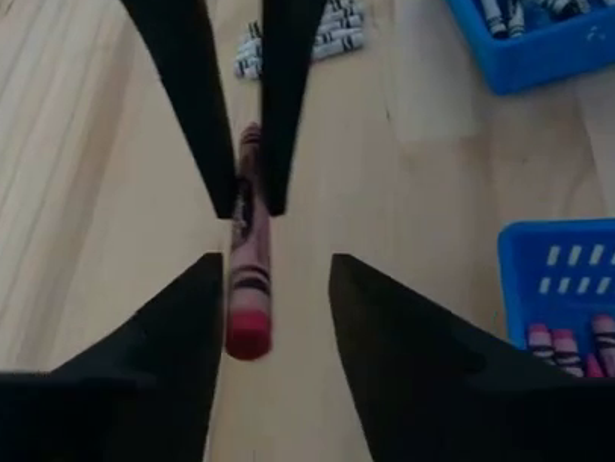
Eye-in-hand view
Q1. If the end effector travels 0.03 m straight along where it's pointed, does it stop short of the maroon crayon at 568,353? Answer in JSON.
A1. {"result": true}

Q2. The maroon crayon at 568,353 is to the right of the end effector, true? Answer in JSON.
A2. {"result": true}

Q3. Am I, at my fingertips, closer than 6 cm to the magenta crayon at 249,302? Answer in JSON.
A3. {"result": true}

